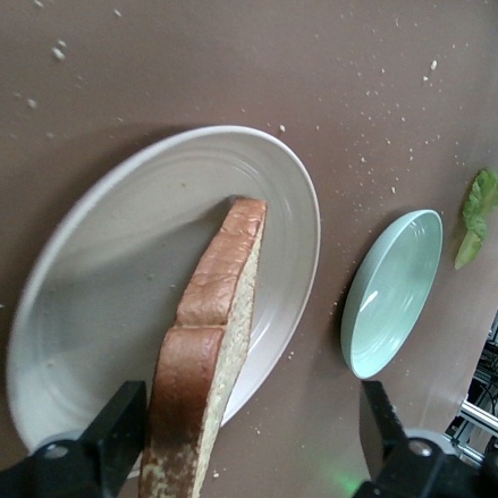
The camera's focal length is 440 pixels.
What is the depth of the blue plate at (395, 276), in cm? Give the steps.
Physical span ≈ 19.2 cm
Edge pixels: (354, 372), (424, 210)
Span in the image = √((424 − 354)² + (372 − 210)²) = 176 px
Distance from the camera = focal length × physical span ÷ span in the image = 440 × 19.2 ÷ 176 = 48.0 cm
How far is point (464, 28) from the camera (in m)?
0.449
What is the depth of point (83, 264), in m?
0.192
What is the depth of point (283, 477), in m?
0.474
